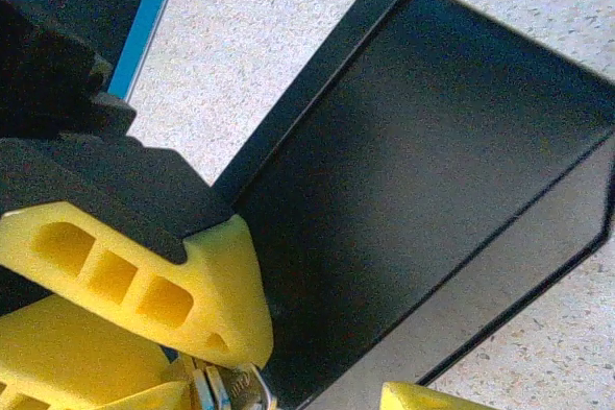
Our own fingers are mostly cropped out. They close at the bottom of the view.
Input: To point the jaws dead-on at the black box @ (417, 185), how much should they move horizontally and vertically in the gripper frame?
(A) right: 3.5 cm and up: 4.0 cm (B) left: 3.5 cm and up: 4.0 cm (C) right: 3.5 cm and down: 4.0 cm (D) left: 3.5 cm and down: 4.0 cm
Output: A
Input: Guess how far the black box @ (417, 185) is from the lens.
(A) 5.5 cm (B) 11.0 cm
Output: B
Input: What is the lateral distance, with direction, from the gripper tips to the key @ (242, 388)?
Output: Left: 1.1 cm.
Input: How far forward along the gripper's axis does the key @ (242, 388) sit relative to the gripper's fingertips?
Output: 0.6 cm.
